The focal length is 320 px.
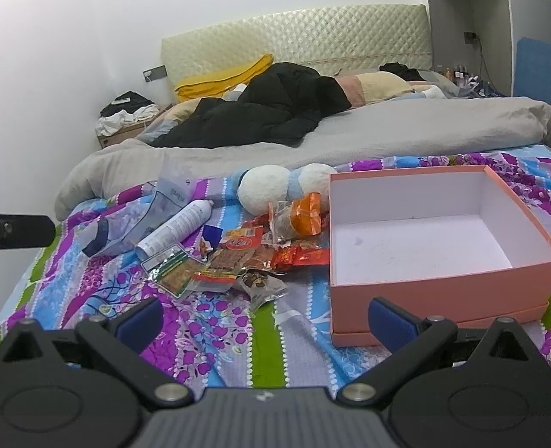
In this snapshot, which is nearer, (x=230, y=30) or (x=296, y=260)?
(x=296, y=260)

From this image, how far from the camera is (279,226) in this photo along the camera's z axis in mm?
634

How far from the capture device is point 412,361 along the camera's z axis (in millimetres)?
66

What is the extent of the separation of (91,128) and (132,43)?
0.710 m

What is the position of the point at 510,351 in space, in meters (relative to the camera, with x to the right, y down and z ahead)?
(0.067, 0.036, 0.067)

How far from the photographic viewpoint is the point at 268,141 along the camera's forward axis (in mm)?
984

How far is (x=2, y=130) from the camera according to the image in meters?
0.974

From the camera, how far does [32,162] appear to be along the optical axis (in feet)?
3.935

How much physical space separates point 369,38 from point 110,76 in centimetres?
184.6

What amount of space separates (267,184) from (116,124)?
156.5 centimetres

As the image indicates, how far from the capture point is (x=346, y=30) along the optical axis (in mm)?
1771

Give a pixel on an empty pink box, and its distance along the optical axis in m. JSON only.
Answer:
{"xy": [433, 297], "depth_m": 0.348}

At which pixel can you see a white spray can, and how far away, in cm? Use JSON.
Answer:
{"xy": [174, 233], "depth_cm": 68.0}

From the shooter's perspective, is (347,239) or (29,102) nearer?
(347,239)

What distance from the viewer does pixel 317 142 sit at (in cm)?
93.4

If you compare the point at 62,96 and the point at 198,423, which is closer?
the point at 198,423

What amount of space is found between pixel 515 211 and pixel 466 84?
5.991 ft

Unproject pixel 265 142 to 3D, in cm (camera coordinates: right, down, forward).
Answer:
(-3.2, -25.6, 98.7)

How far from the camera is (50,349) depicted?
0.204ft
